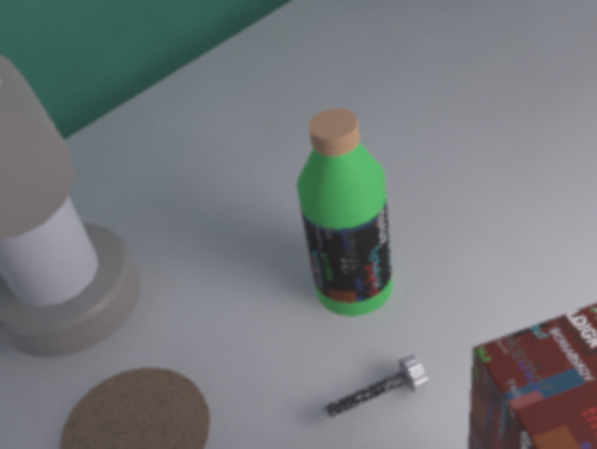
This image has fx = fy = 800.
Question: Can you tell how far the coaster near <133, 428> is from the camera (m)?
Answer: about 0.528 metres

Question: Next, the distance between the bolt near <383, 387> and point <595, 287>. [m]
Answer: about 0.177 metres

Question: Hey, which is nearer the camera, point <387, 280> or point <311, 9>?
Answer: point <387, 280>

Question: Measure point <153, 441> to the coaster near <133, 428>, straight line. [m]
Answer: about 0.019 metres

Question: I want to know how far the bolt near <383, 387> is from the camera. [m]
Answer: about 0.511 metres

Question: what depth is point <278, 46> at
[m]
Answer: about 0.851 metres

Question: Would point <153, 441> be more than 1 metre from the camera in this shot?
Answer: no

Question: Give me the depth of point <61, 228>. [m]
Answer: about 0.552 metres

